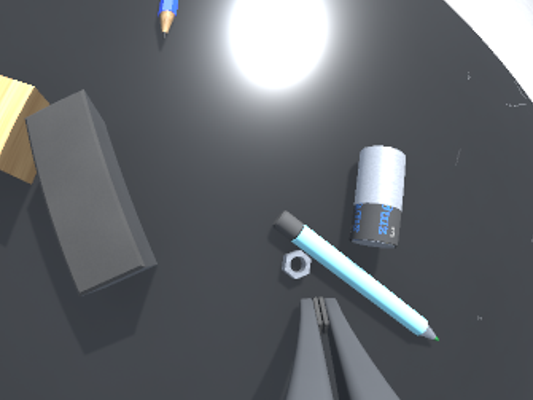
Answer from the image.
Does the direction the gripper faces take it within 3 cm of the battery near (x=379, y=198)?
no
Is the gripper currently to the right of the block near (x=86, y=195), so that it must move left?
yes
Say the move that gets the fingers lined up with the nut near (x=304, y=266). Give it in cm.
You'd go 0.7 cm to the left and 1.7 cm up.
how much to nudge the hand left or right for the pen near (x=352, y=273)
Give it in cm.
It's 1.8 cm to the right.
In the image, to point at the pen near (x=352, y=273), up or down for the end effector?
Up, in the image.
